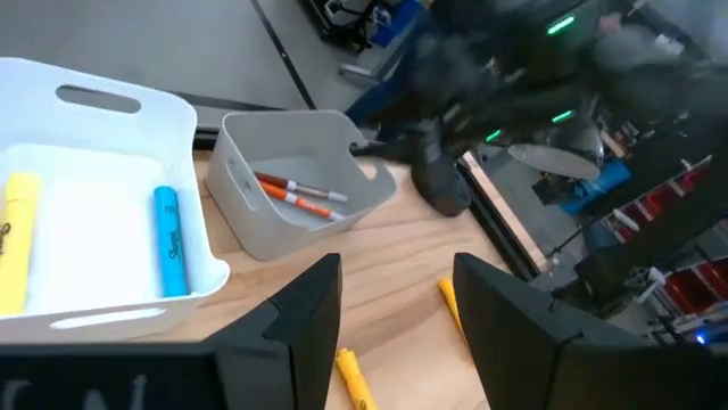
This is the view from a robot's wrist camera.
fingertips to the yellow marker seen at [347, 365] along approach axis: 18.4cm.
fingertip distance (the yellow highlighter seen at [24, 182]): 31.2cm.
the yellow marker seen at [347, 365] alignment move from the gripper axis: Left: 3.0cm, then down: 20.6cm.
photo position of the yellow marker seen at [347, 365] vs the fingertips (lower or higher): Lower.
